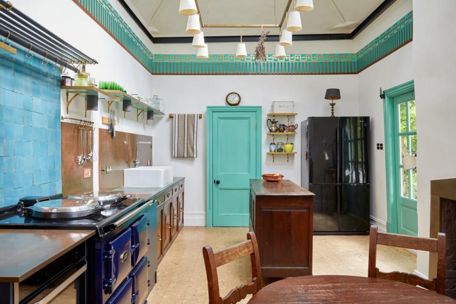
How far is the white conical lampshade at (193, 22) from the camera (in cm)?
271.7
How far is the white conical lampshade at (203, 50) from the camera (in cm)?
335.9
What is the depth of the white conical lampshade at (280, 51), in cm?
331.8
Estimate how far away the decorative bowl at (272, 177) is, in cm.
414.1
